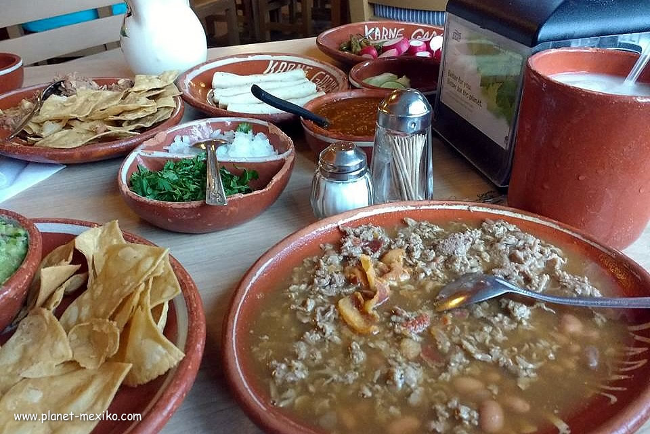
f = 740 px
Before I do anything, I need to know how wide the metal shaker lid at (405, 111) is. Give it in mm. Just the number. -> 42
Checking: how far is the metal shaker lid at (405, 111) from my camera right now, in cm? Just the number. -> 56.7
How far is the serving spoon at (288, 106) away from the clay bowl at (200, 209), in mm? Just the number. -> 167
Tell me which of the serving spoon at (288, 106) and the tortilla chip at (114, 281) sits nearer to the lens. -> tortilla chip
